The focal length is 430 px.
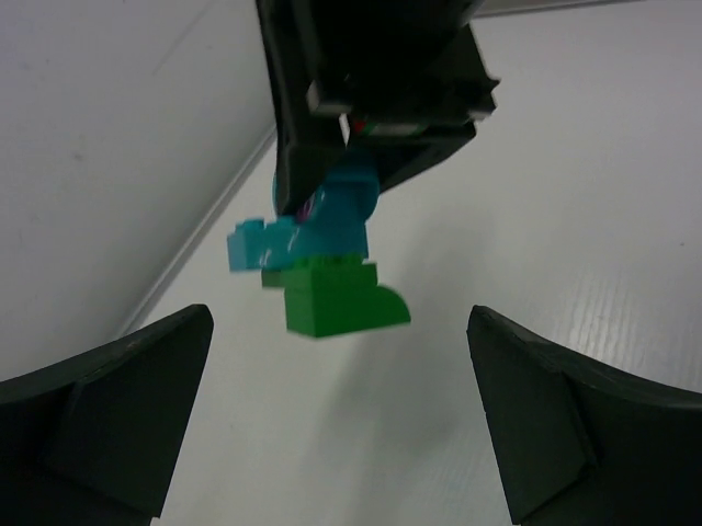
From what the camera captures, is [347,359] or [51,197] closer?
[347,359]

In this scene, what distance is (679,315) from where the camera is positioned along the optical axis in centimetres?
27.4

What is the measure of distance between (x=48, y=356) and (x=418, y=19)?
0.513m

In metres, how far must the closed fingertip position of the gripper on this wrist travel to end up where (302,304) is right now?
0.039

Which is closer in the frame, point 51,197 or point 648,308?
point 648,308

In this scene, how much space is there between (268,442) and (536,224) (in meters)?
0.276

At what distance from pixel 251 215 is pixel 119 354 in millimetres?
406

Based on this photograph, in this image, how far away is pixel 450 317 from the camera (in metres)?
0.332

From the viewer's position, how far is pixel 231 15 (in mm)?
557

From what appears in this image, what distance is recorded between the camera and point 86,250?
0.472 m

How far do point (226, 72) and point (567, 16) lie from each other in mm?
423

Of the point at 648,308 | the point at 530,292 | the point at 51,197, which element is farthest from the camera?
the point at 51,197

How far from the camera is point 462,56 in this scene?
0.162 metres

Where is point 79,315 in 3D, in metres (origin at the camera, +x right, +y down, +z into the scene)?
(-0.310, 0.052, 0.479)

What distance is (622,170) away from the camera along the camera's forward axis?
348 millimetres

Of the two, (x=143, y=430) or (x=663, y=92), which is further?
(x=663, y=92)

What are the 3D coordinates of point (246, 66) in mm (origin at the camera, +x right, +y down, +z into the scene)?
(-149, -281, 590)

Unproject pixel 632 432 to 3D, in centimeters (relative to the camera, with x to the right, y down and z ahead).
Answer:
(4.0, 2.3, 6.1)

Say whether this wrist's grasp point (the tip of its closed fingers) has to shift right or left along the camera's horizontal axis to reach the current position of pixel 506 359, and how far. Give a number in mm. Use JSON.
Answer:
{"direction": "right", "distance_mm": 46}

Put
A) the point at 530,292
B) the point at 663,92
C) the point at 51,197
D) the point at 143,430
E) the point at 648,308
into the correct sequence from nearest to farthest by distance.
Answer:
the point at 143,430
the point at 648,308
the point at 530,292
the point at 663,92
the point at 51,197

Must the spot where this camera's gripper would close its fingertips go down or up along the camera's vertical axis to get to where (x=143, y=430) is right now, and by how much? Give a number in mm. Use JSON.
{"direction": "down", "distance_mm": 24}

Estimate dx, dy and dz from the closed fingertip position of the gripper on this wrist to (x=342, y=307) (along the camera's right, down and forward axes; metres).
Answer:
(0.001, 0.000, 0.030)

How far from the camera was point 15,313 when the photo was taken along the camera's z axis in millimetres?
432

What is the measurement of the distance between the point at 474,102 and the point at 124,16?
463 millimetres

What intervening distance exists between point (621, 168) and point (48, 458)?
1.329ft

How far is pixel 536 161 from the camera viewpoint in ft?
1.264

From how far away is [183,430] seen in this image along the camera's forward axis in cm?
13.0
